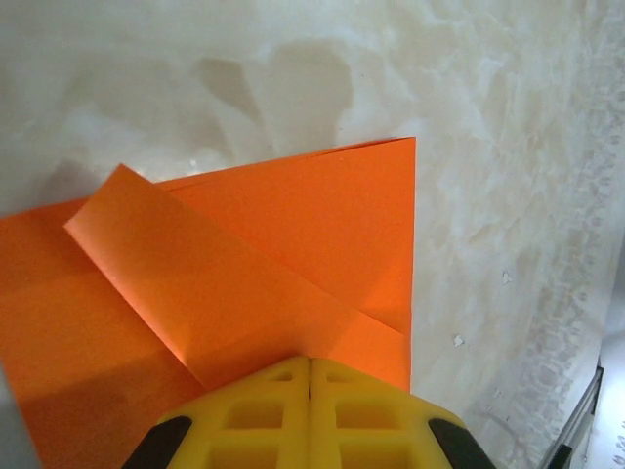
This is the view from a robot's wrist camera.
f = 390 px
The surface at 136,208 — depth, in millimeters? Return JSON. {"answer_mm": 58}
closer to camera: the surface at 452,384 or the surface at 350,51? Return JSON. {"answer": "surface at 350,51"}
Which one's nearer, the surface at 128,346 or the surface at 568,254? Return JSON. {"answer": "surface at 128,346"}
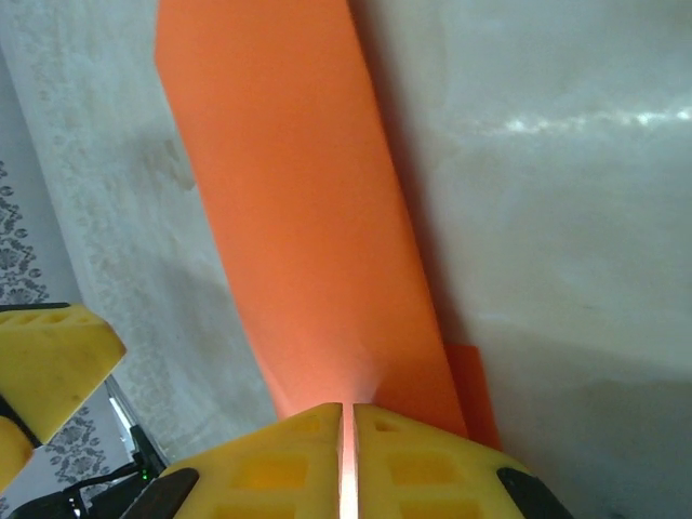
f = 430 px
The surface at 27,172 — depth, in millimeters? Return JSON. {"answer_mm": 573}
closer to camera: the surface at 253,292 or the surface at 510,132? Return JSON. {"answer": "surface at 510,132"}
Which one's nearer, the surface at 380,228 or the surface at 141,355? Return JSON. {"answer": "surface at 380,228"}
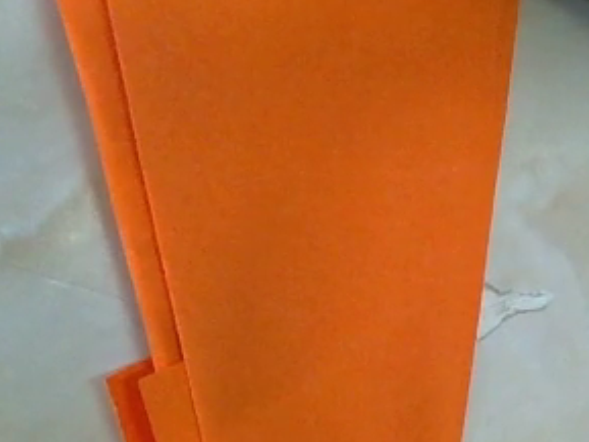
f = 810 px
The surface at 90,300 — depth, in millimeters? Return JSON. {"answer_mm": 80}
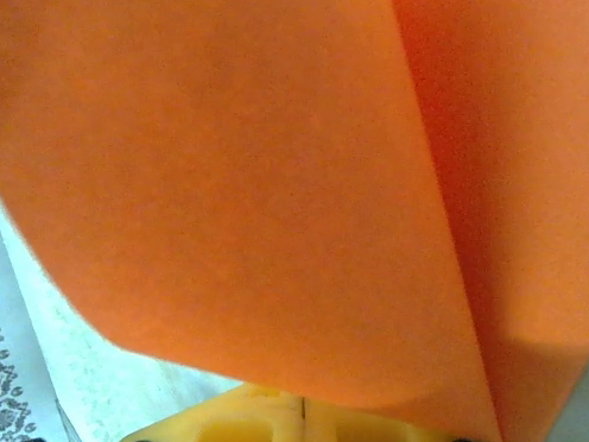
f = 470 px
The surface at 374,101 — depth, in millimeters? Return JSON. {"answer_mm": 65}
